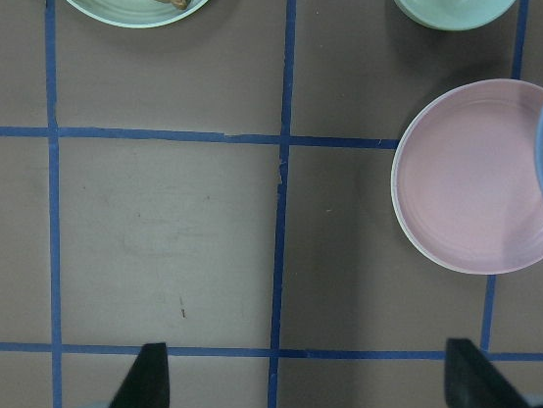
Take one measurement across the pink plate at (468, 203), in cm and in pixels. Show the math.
True size ≈ 19.9 cm
Opposite edges: (460, 87), (488, 273)
Size in pixels = √((488 - 460)² + (273 - 87)²) = 188 px
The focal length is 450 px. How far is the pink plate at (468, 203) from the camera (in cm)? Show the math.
Distance from the camera = focal length × true size / size in pixels = 450 × 19.9 / 188 = 47.6 cm
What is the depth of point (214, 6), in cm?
46.3
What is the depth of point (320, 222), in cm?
49.7
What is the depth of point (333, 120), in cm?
48.2
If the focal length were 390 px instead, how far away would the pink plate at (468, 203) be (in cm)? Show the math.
Distance from the camera = focal length × true size / size in pixels = 390 × 19.9 / 188 = 41.3 cm
